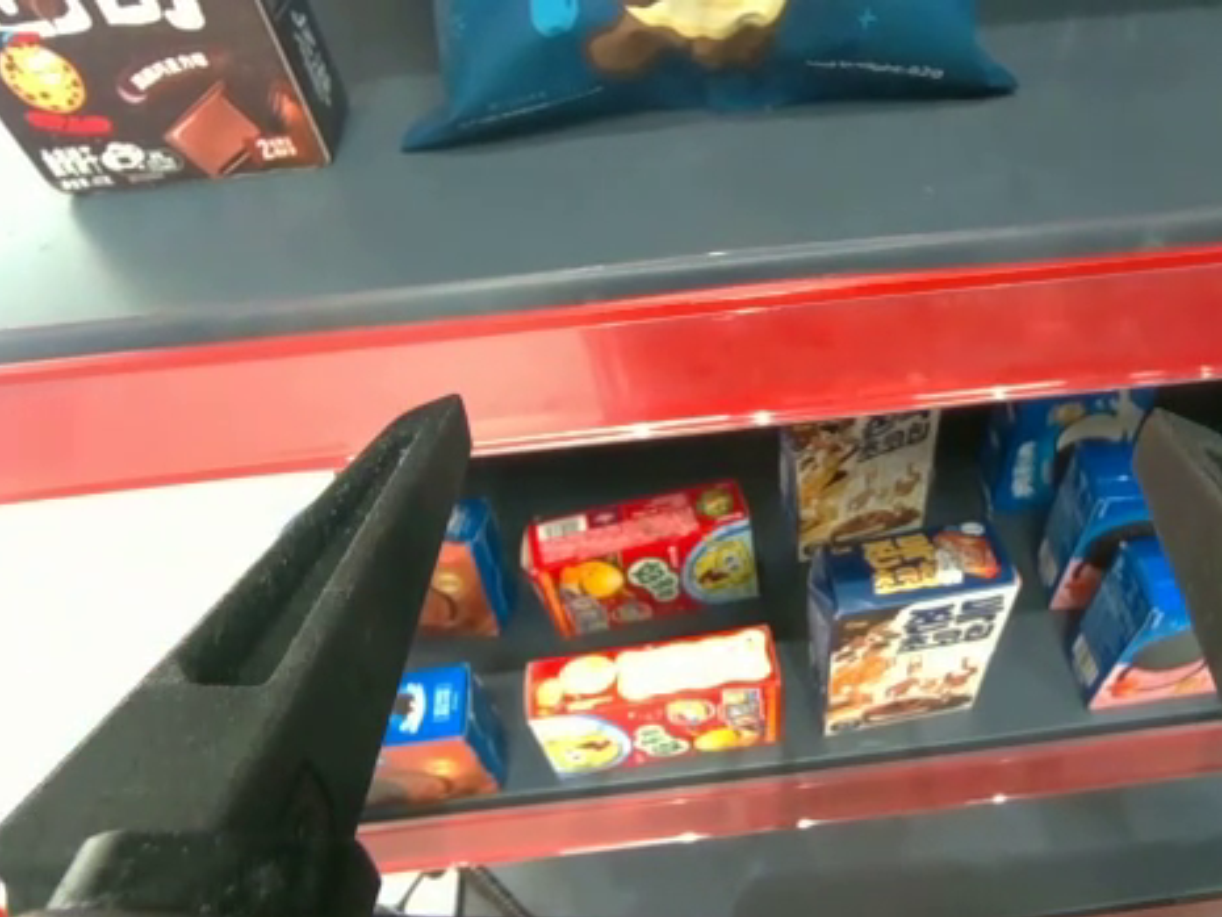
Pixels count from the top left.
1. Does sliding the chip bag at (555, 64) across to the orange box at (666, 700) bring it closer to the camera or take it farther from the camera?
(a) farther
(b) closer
a
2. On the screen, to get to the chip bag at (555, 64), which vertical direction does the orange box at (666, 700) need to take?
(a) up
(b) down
a
